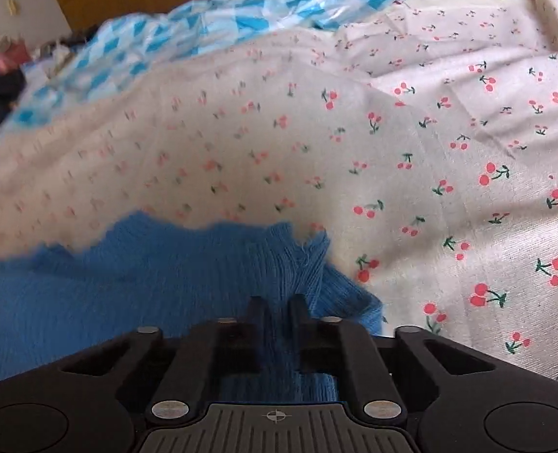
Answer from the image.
How far off is the cherry-print sheet located at column 447, row 152 from whoever took this picture? A rough figure will do.
=> Somewhere near 20 centimeters.
Determine the distance from pixel column 189, row 261 to the cherry-print sheet located at column 447, row 152. A rough figure will do.
=> Somewhere around 16 centimeters.
which one closer to camera, pixel column 30, row 193 or pixel column 35, row 161?
=> That would be pixel column 30, row 193.
